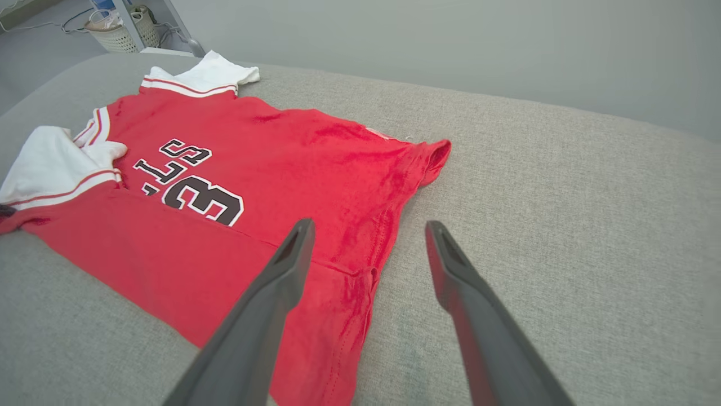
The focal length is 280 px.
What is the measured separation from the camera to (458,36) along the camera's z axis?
458mm

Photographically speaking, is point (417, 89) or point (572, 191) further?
point (417, 89)

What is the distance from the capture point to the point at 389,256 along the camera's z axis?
8.60 inches

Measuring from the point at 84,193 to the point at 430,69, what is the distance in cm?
54.6

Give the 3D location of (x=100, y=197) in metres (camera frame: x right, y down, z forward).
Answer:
(-0.259, -0.005, 0.269)

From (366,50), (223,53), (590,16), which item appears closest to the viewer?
(590,16)

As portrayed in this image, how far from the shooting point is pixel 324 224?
23.6 centimetres

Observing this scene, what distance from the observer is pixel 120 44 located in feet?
4.13

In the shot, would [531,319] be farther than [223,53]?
No

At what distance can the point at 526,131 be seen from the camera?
0.958 feet

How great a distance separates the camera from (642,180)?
0.24 metres

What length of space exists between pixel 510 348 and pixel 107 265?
310 millimetres

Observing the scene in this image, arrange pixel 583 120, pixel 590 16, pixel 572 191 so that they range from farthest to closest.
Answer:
pixel 590 16, pixel 583 120, pixel 572 191

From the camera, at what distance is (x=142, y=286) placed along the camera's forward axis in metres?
0.22

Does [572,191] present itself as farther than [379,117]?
No

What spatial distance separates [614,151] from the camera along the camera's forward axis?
26.8 centimetres

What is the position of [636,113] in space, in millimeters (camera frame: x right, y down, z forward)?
(447, -142, 424)

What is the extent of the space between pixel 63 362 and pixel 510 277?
1.165 feet

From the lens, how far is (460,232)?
0.23 metres

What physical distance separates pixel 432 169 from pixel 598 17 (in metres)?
0.35

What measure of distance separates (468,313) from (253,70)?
412 millimetres

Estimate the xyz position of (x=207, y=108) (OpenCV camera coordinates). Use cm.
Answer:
(-18.8, -11.6, 34.1)

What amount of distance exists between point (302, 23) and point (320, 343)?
0.61m
